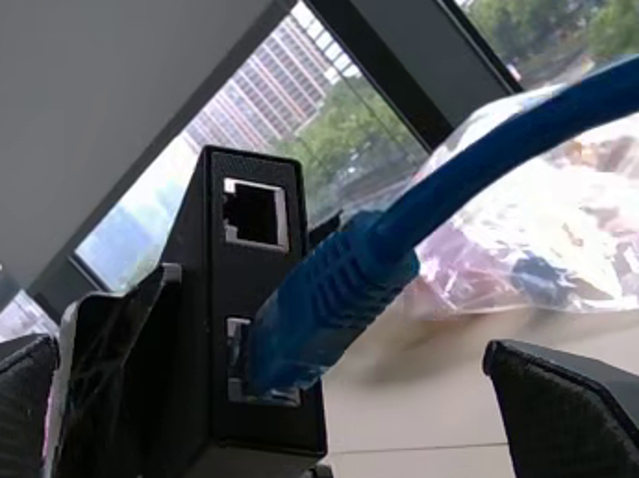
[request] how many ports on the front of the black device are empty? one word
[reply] one
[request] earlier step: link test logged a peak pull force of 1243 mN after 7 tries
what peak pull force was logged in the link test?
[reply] 1243 mN
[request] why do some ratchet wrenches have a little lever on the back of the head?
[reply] it switches the direction the ratchet turns, so you can tighten or loosen.
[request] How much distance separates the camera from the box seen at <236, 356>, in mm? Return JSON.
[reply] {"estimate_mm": 112}
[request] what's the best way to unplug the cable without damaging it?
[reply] press the clip, pull the plug
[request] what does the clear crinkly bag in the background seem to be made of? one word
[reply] plastic
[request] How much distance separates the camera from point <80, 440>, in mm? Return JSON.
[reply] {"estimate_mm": 151}
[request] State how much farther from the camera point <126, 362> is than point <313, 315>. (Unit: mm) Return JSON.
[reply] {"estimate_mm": 45}
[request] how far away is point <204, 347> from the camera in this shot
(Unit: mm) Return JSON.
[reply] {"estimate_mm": 113}
